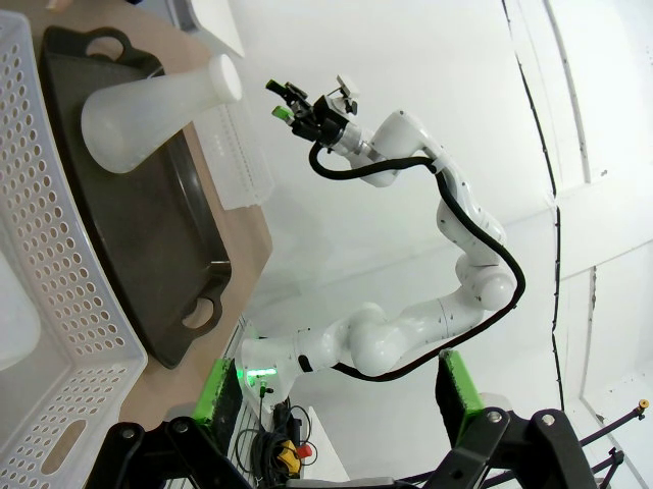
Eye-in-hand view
Distance of pixel <410, 222> from camera < 0.67 meters?
No
How far away does pixel <50, 137> sit from the point where this was shot (m)?
Around 0.210 meters
Who's farther from the camera here, pixel <40, 243> or pixel <610, 182>?
Pixel <610, 182>
Taking pixel <30, 99> as the closer one, how much farther is pixel <278, 275> (m)?
Around 1.094 meters
Compute the depth of pixel <344, 228> in camera coordinates. Answer in m.
Around 1.216 meters
Between pixel <278, 275> and pixel <40, 243>, what's the distance (m)?
Around 1.062 meters
